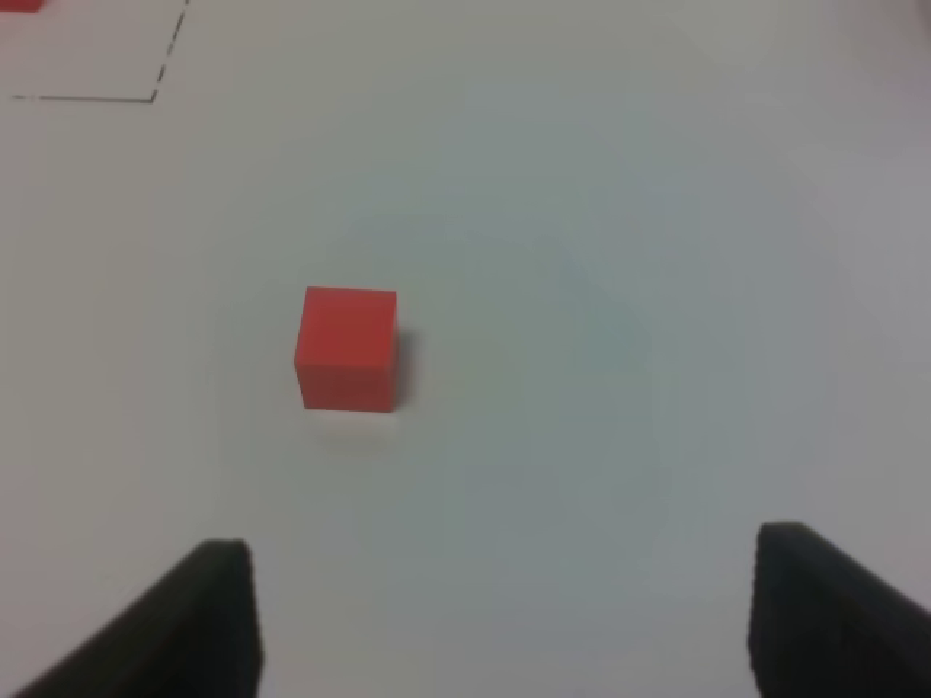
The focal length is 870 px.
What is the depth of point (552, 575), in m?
0.354
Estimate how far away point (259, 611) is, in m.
0.345
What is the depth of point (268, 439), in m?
0.390
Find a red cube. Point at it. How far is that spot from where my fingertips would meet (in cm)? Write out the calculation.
Where the fingertips would meet: pixel (496, 579), depth: about 12.0 cm
Red cube: pixel (348, 349), depth: about 37.6 cm
Ahead = object depth - fingertip depth = 37.6 - 12.0 = 25.6 cm
Right of the fingertips: about -5.4 cm
Down from the fingertips: about -3.3 cm
Straight-line distance = sqrt(ahead^2 + right^2 + down^2) = sqrt(25.6^2 + (-5.4)^2 + (-3.3)^2) = 26.4 cm
